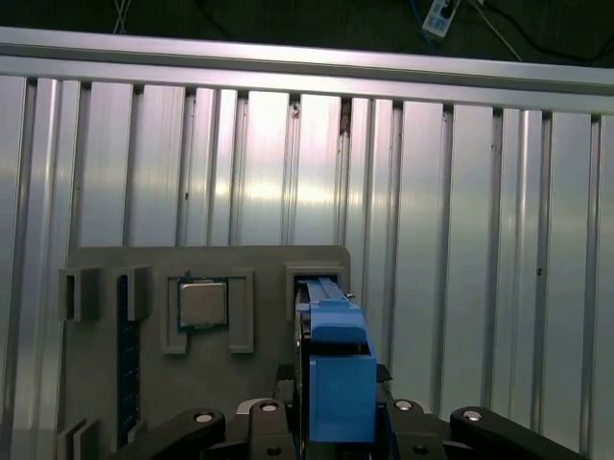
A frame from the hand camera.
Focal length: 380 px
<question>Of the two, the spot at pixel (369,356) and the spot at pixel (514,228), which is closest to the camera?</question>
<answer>The spot at pixel (369,356).</answer>
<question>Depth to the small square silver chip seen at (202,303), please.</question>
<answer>Approximately 26.9 cm.</answer>
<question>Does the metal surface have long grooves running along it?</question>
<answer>Yes, it does</answer>
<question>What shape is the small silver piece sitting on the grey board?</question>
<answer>Roughly square</answer>
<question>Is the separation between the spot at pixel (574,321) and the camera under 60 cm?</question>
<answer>Yes.</answer>
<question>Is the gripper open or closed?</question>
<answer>Closed on a blue object</answer>
